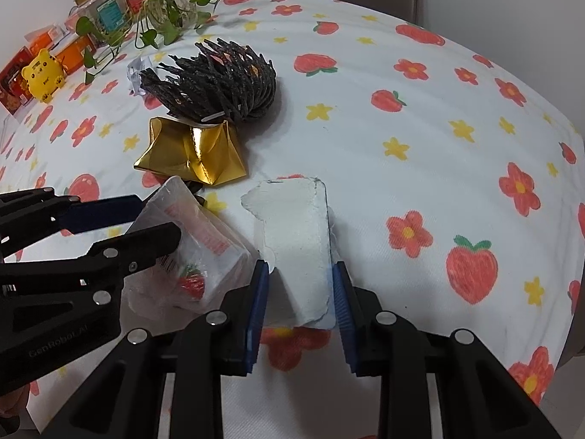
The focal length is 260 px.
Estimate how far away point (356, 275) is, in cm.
17.1
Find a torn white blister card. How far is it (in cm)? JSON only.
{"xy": [291, 211], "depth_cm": 13.5}
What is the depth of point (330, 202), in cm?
19.7
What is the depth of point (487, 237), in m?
0.17
